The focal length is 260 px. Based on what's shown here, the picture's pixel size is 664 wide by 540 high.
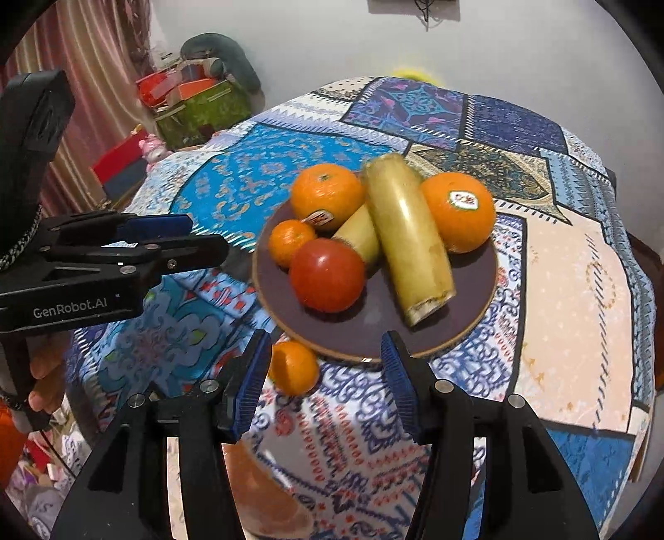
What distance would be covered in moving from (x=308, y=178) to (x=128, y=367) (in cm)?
23.1

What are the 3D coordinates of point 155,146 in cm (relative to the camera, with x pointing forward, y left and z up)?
(68.3, 60.5, 46.1)

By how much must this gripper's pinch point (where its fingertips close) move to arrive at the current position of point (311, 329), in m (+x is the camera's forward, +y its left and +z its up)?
(0.036, 0.010, 0.001)

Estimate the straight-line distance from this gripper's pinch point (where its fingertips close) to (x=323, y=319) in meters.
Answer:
0.046

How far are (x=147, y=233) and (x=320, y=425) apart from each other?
0.168 metres

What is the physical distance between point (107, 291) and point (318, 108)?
1.533ft

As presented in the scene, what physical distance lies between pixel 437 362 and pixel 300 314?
0.098 m

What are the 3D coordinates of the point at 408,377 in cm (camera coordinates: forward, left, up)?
(8.1, -2.9, -3.6)

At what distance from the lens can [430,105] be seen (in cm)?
39.0

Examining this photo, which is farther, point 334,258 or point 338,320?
point 338,320

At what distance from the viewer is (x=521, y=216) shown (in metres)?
0.208

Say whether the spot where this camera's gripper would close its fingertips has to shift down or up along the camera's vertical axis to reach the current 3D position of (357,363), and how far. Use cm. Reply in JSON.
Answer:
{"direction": "down", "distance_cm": 2.0}

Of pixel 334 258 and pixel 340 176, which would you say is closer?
pixel 334 258

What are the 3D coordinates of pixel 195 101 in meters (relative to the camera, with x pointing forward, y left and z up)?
(1.012, 0.692, 0.928)

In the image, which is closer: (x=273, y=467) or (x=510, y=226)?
(x=273, y=467)

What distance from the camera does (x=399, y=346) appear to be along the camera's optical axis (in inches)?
3.95

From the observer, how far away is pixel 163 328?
191 millimetres

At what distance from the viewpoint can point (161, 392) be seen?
0.154m

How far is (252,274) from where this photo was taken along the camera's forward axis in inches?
7.57

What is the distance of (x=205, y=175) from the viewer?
29.4 cm

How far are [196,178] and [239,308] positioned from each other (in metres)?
0.209

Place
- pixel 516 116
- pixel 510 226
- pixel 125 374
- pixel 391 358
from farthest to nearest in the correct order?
1. pixel 516 116
2. pixel 510 226
3. pixel 125 374
4. pixel 391 358

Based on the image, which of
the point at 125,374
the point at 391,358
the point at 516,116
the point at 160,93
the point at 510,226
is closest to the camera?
the point at 391,358

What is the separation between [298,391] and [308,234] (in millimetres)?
112

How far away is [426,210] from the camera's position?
14.7cm

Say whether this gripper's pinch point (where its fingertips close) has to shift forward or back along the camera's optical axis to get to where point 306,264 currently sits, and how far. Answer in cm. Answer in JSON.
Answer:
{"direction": "forward", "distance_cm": 2.6}

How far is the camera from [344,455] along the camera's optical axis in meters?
0.121
